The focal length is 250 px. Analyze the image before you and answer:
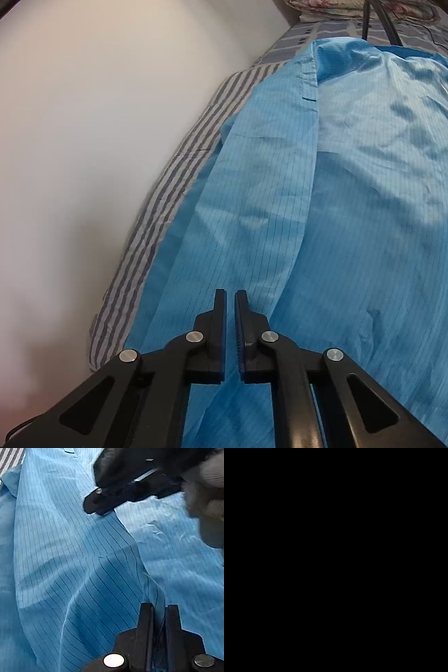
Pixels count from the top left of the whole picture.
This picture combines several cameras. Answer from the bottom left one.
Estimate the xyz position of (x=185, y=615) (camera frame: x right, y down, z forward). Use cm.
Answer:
(7.2, 5.7, 24.1)

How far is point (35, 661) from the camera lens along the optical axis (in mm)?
218

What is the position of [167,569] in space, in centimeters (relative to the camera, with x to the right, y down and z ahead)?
(6.2, 1.1, 27.9)

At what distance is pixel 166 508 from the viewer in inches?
13.47

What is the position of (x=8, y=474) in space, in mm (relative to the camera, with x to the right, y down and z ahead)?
(-201, -156, 427)

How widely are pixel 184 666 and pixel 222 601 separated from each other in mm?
193

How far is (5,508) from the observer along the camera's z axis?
0.39m

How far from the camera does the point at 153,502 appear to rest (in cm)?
35.7

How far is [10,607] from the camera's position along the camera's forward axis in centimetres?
26.3

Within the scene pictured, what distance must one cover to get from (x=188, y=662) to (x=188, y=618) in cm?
17.2

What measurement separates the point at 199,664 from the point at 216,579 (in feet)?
0.69

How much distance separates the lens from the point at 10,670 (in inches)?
8.37

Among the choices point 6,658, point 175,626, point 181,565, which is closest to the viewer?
point 175,626

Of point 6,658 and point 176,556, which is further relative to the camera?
point 176,556

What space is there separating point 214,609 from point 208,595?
0.060 ft

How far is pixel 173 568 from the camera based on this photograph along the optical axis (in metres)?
0.28

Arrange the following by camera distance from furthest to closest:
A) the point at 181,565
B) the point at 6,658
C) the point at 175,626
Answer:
the point at 181,565 > the point at 6,658 > the point at 175,626

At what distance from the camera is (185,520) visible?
0.32 metres

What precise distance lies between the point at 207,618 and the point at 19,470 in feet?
1.32

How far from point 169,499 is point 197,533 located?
8.0 centimetres

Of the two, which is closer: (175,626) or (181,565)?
(175,626)

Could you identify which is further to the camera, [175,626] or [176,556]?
[176,556]

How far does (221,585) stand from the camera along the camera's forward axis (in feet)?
0.84
